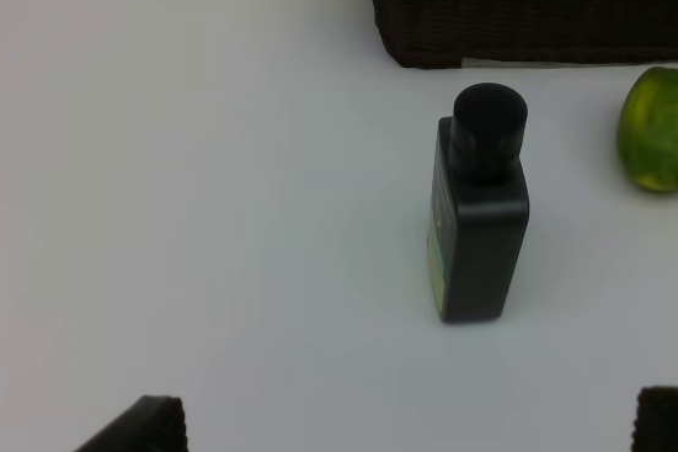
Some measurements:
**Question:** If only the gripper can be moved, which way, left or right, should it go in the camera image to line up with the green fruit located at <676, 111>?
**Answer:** right

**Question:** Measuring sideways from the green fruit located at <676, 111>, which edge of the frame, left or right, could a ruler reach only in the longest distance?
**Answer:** left

